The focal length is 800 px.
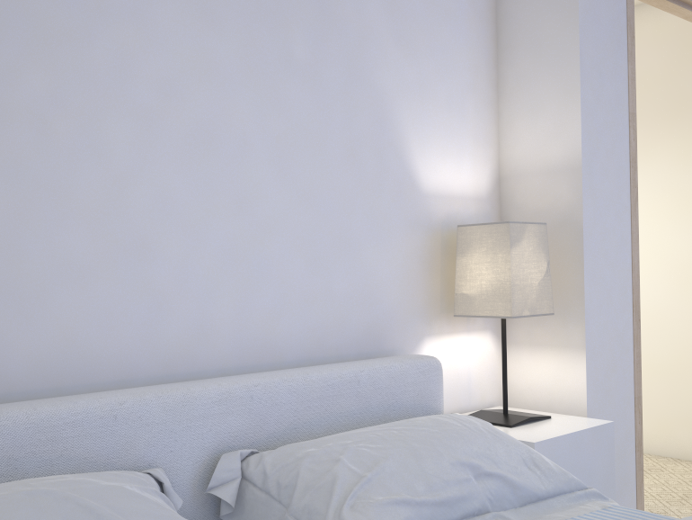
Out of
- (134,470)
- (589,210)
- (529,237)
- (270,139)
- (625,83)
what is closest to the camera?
(134,470)

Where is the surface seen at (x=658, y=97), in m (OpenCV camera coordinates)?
(1.71, -0.89, 4.47)

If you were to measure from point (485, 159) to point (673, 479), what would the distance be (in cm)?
224

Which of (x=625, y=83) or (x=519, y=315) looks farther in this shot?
(x=625, y=83)

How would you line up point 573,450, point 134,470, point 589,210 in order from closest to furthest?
point 134,470 < point 573,450 < point 589,210

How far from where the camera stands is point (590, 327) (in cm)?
248

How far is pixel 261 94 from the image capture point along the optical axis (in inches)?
79.1

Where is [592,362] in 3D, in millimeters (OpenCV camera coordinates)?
(757, 314, 2479)

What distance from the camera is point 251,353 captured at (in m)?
1.96

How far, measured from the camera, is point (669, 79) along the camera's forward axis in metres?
4.43

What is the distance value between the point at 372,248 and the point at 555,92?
0.80 metres

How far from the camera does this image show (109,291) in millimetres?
1708

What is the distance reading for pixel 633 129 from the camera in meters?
2.68

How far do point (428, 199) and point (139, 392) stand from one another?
45.8 inches

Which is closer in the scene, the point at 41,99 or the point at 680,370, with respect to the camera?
the point at 41,99

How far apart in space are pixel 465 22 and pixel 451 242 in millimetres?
708

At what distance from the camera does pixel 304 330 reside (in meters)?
2.08

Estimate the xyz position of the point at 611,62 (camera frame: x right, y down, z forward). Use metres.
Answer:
(0.84, -0.63, 2.60)

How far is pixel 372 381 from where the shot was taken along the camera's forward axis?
2011 mm

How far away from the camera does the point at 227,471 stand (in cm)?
164

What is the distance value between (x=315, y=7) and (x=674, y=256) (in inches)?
118

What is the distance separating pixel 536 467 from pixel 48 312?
1.15 metres

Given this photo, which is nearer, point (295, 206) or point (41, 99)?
point (41, 99)
